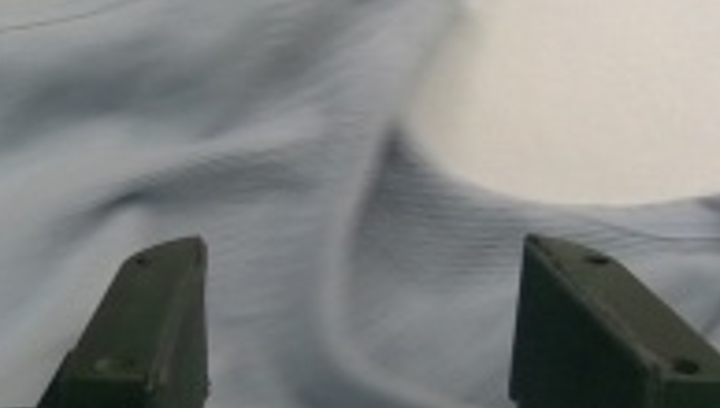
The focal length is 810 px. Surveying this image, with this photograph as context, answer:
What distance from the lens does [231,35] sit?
0.19m

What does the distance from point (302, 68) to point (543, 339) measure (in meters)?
0.12

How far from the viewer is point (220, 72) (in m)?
0.19

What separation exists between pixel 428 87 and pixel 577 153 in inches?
1.80

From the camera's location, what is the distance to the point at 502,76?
0.25 m

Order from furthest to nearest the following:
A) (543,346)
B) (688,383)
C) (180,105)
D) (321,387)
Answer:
1. (180,105)
2. (321,387)
3. (543,346)
4. (688,383)

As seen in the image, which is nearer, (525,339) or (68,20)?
(525,339)

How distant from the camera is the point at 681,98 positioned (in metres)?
0.25

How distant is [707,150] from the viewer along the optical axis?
240 mm

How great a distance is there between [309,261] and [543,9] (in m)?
0.13

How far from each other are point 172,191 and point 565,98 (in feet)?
0.40

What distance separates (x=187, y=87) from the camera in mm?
188

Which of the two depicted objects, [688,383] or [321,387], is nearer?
[688,383]

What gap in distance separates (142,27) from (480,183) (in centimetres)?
9.6

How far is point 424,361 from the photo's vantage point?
18.1 cm

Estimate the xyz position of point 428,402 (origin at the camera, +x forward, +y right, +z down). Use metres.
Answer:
(0.166, 0.014, 0.041)

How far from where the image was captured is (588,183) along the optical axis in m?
0.23

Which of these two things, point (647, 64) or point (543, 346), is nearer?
point (543, 346)

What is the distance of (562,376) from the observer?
0.09m

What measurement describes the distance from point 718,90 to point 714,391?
0.20 meters

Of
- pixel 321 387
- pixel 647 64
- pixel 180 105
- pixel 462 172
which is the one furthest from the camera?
pixel 647 64

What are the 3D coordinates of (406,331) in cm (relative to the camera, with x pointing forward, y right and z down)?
(18.5, 1.0, 2.9)

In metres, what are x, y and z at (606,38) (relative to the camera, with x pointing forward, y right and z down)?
(0.262, 0.076, -0.051)
